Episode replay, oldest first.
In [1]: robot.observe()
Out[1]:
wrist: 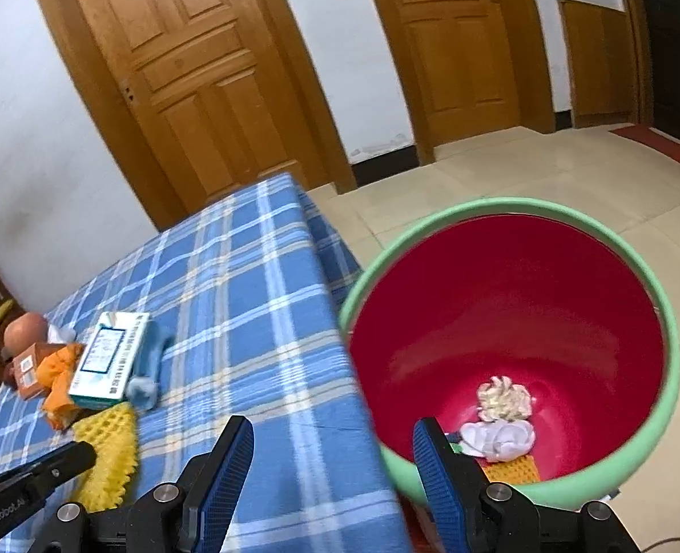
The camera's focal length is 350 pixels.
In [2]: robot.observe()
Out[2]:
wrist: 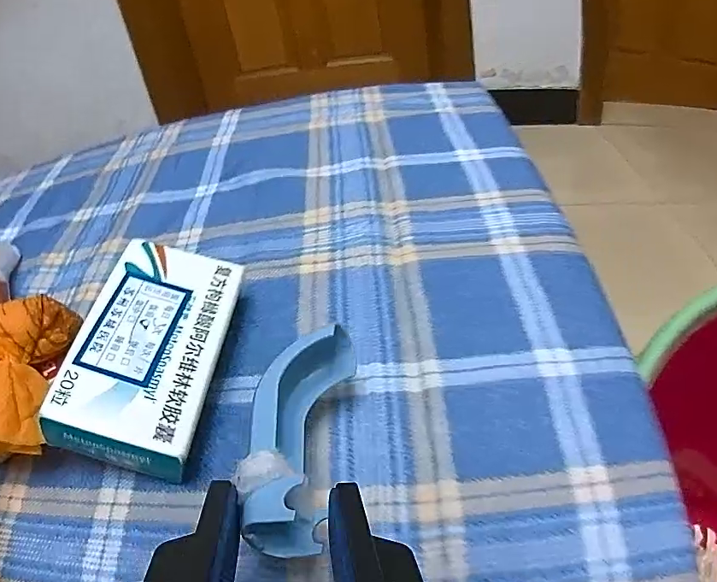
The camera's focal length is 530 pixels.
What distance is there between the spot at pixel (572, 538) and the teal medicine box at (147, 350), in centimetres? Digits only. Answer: 14.3
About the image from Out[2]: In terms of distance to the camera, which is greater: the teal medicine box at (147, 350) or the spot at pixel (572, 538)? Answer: teal medicine box at (147, 350)
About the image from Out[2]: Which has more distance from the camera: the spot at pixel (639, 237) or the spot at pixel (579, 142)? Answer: spot at pixel (579, 142)
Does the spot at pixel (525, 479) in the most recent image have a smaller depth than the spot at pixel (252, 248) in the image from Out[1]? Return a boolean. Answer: True
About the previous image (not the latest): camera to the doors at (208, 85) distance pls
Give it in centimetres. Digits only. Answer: 145.4
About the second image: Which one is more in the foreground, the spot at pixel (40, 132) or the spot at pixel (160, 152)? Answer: spot at pixel (160, 152)
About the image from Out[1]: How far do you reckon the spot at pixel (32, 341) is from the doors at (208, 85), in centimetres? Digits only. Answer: 153.8
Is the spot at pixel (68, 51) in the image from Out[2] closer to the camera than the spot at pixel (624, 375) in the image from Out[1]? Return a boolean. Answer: False
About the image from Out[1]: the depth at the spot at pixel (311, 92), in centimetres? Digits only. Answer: 140.7
